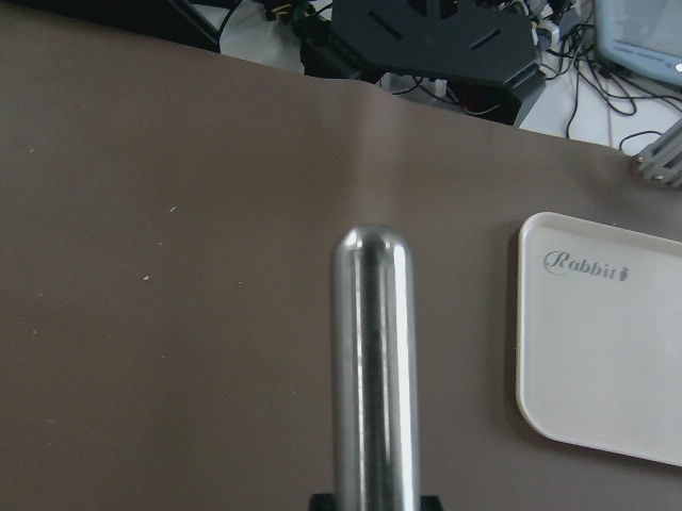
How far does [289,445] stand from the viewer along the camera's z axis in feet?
1.281

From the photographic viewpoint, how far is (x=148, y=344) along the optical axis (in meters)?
0.408

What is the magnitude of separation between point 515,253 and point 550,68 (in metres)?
0.411

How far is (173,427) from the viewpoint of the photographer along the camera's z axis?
385 mm

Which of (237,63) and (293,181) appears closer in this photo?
(293,181)

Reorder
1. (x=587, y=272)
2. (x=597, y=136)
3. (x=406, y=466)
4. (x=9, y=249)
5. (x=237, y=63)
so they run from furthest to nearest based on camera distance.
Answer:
(x=597, y=136) → (x=237, y=63) → (x=587, y=272) → (x=9, y=249) → (x=406, y=466)

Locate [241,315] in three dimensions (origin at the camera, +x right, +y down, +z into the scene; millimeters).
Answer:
(-87, 50, 428)

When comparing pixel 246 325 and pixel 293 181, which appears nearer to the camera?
pixel 246 325

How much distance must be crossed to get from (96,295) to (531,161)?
44.8 centimetres

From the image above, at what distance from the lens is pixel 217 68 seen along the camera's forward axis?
533 millimetres

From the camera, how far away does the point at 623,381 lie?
446 millimetres

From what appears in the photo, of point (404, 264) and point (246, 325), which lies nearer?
point (404, 264)

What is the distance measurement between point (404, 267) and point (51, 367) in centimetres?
38.1

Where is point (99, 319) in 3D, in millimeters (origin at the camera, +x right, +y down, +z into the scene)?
(-201, 51, 411)

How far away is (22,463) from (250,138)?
1.107ft

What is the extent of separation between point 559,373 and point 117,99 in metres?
0.501

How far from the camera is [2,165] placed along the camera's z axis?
457 millimetres

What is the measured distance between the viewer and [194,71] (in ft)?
1.731

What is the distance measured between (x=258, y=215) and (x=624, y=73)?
0.642 m

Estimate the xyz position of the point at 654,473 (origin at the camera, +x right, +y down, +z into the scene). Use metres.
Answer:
(0.265, 0.182, 0.417)

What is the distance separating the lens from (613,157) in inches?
21.54

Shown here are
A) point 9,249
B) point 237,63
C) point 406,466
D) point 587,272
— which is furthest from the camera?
point 237,63

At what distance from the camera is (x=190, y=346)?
16.22 inches
